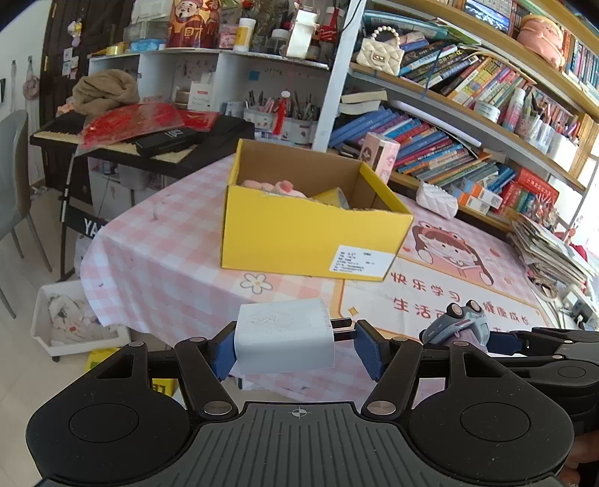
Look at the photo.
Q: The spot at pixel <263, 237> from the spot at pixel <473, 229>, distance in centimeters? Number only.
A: 69.1
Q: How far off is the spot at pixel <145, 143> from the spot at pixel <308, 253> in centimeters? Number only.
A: 52.6
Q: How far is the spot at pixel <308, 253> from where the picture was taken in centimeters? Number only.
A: 35.3
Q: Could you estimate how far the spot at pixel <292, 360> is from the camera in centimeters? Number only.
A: 12.4
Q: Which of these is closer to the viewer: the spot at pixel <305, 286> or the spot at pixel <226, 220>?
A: spot at pixel <226, 220>
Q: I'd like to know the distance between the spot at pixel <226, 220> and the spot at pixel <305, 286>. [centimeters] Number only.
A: 13.2
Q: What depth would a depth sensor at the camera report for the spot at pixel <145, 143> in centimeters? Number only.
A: 56.8
